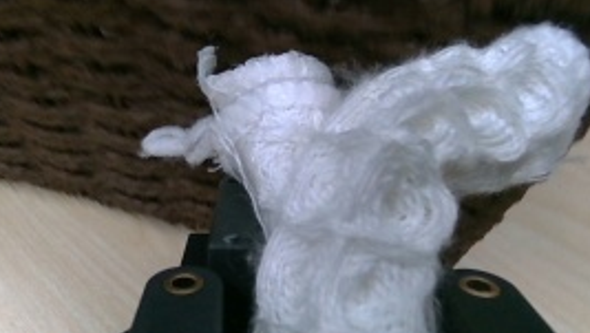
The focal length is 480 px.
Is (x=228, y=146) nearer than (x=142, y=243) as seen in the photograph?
Yes

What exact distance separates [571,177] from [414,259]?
16.8cm

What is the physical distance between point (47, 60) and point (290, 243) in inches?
3.22

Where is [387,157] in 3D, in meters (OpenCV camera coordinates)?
(0.013, -0.001, 0.068)

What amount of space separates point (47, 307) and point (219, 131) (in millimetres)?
116

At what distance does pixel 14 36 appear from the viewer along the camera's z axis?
0.107 meters

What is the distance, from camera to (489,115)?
66 millimetres

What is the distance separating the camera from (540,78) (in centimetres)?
6.4

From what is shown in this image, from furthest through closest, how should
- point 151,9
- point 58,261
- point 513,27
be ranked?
point 58,261 > point 151,9 > point 513,27

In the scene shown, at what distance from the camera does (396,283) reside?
6.7 cm

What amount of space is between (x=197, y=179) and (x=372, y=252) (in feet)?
0.258

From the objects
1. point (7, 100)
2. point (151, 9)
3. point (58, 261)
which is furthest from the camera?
point (58, 261)

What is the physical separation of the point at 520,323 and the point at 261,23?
0.063 meters

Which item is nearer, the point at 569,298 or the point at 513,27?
the point at 513,27

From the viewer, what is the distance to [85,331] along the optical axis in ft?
0.512

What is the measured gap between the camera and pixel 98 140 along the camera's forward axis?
0.137 metres

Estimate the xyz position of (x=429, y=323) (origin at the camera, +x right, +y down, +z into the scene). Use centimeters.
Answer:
(1.9, 2.2, 6.9)

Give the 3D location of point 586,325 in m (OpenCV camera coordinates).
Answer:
(0.102, 0.056, 0.175)

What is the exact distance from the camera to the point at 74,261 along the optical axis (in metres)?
0.168

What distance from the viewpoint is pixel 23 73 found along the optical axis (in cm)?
11.9

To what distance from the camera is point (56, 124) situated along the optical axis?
135 mm

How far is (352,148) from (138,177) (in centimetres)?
9.9
